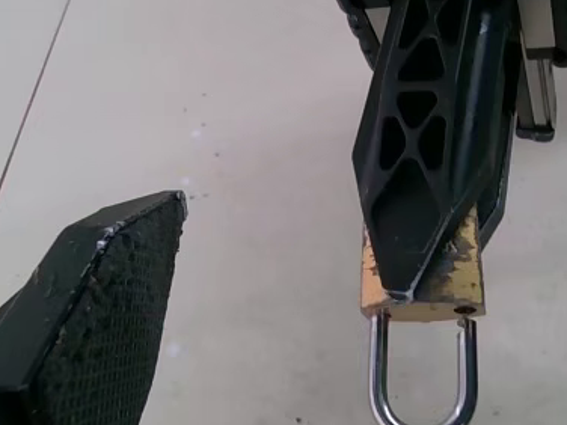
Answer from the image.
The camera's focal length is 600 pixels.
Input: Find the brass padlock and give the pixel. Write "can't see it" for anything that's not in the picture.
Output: (424, 288)
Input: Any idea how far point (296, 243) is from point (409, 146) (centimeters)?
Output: 16.1 cm
